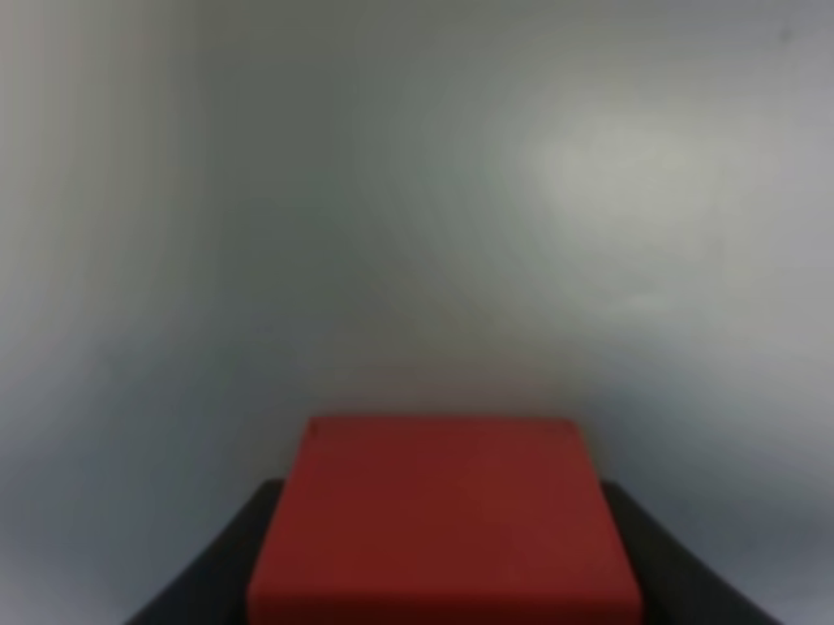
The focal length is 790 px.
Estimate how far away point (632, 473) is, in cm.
12.5
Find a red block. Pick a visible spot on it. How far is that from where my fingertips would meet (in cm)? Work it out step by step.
Where the fingertips would meet: at (445, 510), depth ≈ 12.4 cm
Red block: at (412, 520), depth ≈ 9.7 cm
Forward = object depth - fingertip depth = 9.7 - 12.4 = -2.7 cm
Right of the fingertips ≈ -0.5 cm
Down from the fingertips ≈ -0.5 cm
Total distance = sqrt(forward^2 + right^2 + down^2) = sqrt((-2.7)^2 + (-0.5)^2 + (-0.5)^2) = 2.8 cm
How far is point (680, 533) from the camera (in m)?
0.128
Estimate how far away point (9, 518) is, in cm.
13.7
